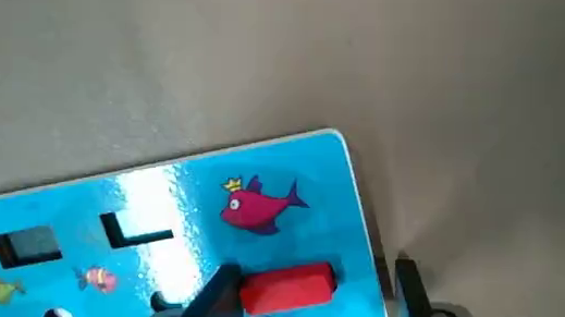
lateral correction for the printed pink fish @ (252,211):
Left
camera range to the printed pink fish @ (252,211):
5.8 inches
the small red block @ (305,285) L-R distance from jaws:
Left: 0.2 inches
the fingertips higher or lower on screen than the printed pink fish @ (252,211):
Lower
